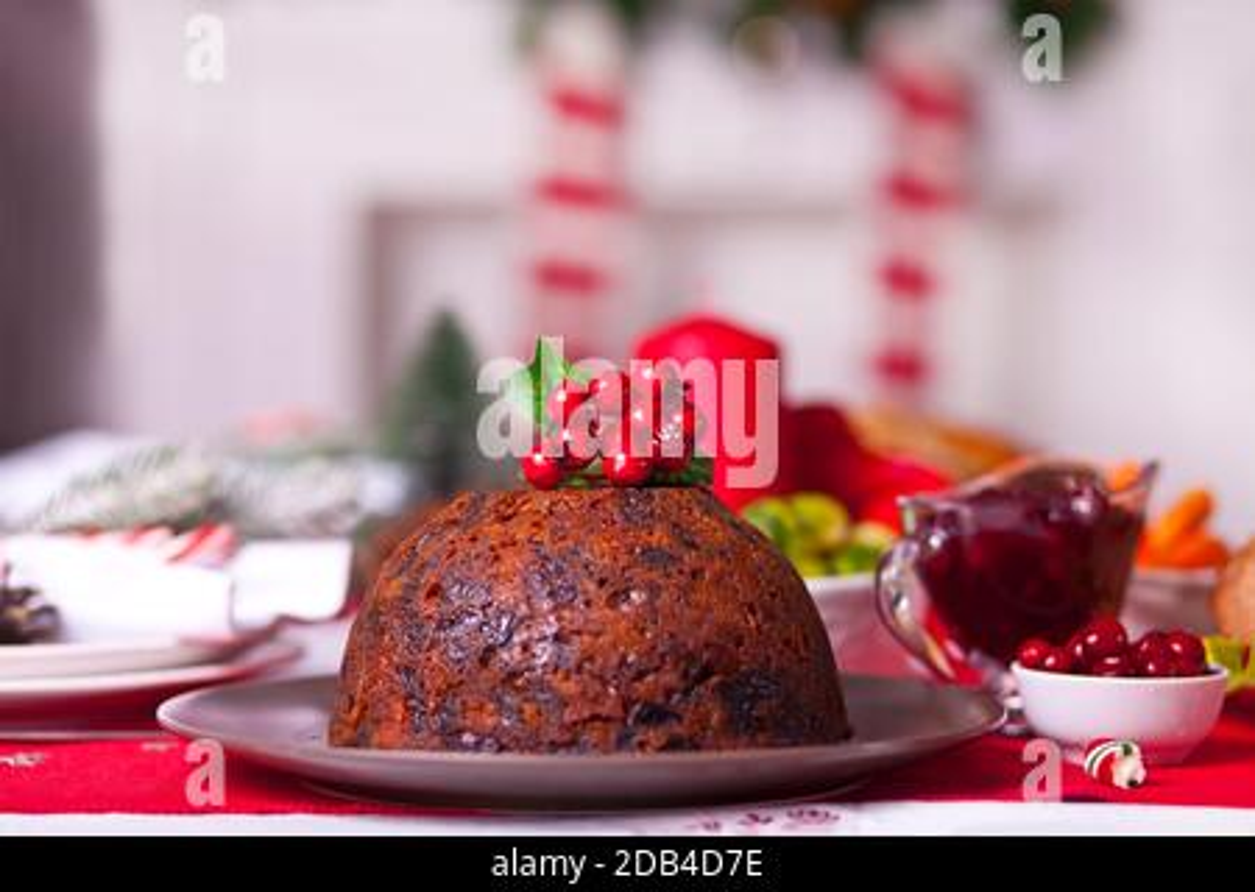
So how long's the white bowl of cranberries?
=> 7.2 cm
The gray ceramic plate at (575, 779), length end to end?
=> 25.6 cm
Need depth of the gray ceramic plate at (575, 779) from the camera.
=> 90.6 cm
